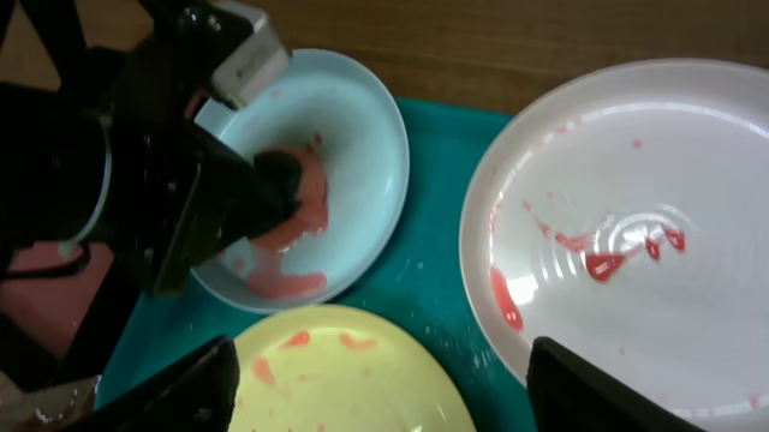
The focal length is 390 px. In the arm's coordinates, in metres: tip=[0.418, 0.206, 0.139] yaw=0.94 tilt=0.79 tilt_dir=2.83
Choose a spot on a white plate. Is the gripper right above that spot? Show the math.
White plate: pixel (625, 228)
Where the gripper would land: (456, 347)
Gap right in the image ≈ 0.093 m
Gap up in the image ≈ 0.061 m
Image right, in the arm's axes = (cos(yaw), sin(yaw)) = (cos(0.94), sin(0.94)) = (0.590, 0.808)
Image up, in the arm's axes = (-sin(yaw), cos(yaw)) = (-0.808, 0.590)
Move = gap right × image right + gap up × image up = 0.093 × (0.590, 0.808) + 0.061 × (-0.808, 0.590) = (0.006, 0.111) m
Target = tip + move = (0.418, 0.206) + (0.006, 0.111) = (0.424, 0.317) m
Distance to move = √(0.006² + 0.111²) = 0.111 m
Lined up (within 0.02 m)? 0.111 ≥ 0.02, so no
